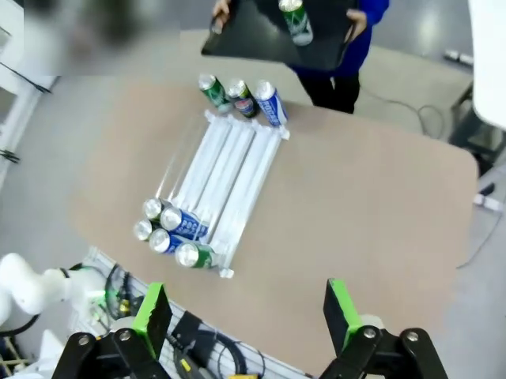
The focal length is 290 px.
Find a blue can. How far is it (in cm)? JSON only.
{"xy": [182, 223], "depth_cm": 58.0}
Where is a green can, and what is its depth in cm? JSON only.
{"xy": [209, 84], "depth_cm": 65.3}
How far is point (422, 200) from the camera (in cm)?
55.2
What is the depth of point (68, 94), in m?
2.753
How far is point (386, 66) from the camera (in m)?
1.610
